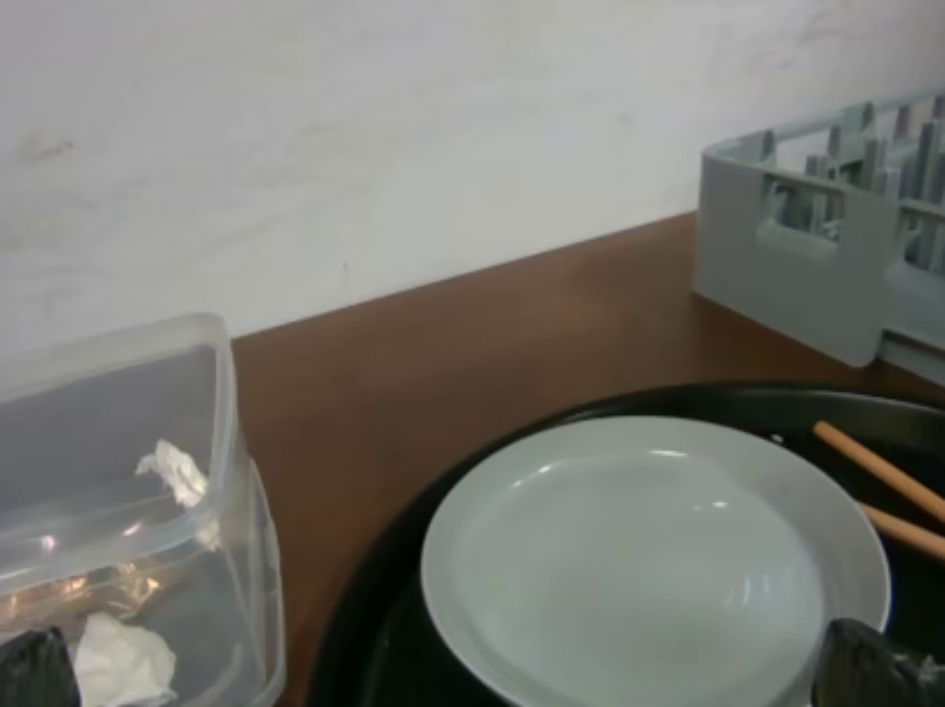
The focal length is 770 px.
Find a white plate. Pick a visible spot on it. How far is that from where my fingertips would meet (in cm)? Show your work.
Where the fingertips would meet: at (443, 667), depth ≈ 9.5 cm
White plate: at (649, 550), depth ≈ 34.6 cm
Forward = object depth - fingertip depth = 34.6 - 9.5 = 25.1 cm
Right of the fingertips ≈ 9.1 cm
Down from the fingertips ≈ 3.6 cm
Straight-line distance = sqrt(forward^2 + right^2 + down^2) = sqrt(25.1^2 + 9.1^2 + 3.6^2) = 26.9 cm
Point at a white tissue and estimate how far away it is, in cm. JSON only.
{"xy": [123, 661], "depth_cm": 28.8}
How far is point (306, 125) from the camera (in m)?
0.570
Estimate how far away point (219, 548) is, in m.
0.254
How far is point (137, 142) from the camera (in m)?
0.534
